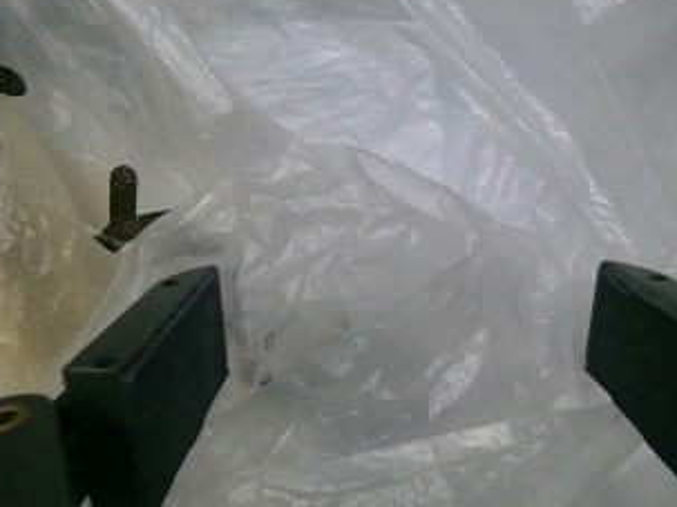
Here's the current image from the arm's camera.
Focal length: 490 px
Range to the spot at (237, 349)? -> The spot at (237, 349) sits about 0.111 m away.
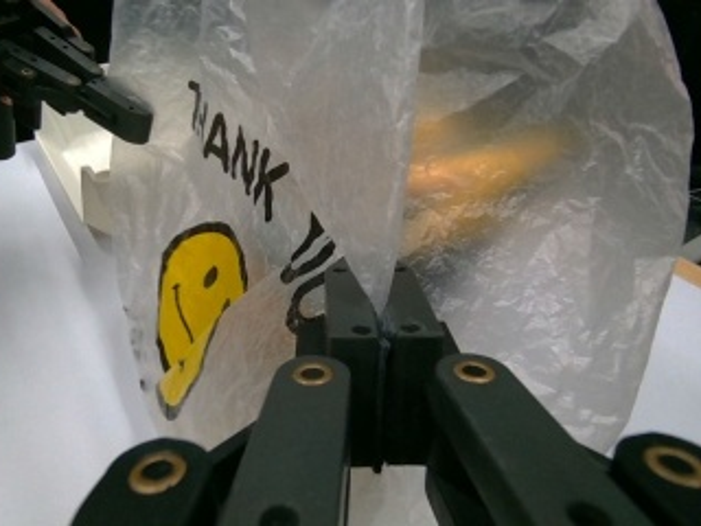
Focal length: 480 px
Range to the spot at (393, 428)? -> The spot at (393, 428) sits about 0.081 m away.
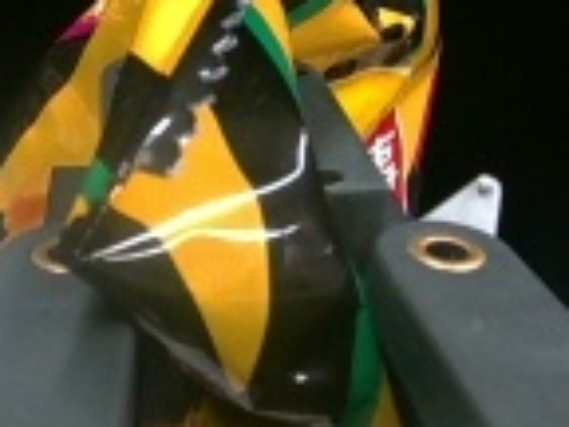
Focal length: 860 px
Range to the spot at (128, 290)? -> The spot at (128, 290) sits about 0.069 m away.
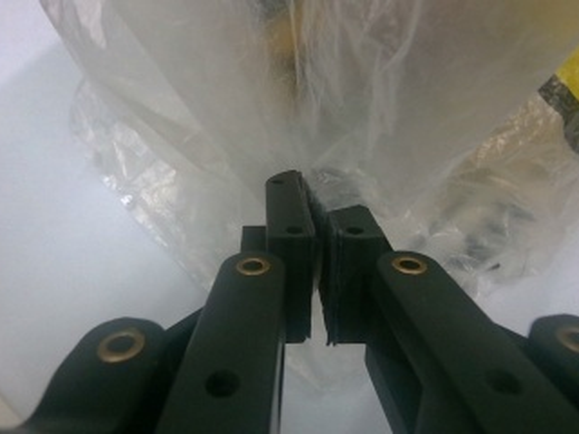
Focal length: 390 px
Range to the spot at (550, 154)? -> The spot at (550, 154) sits about 0.141 m away.
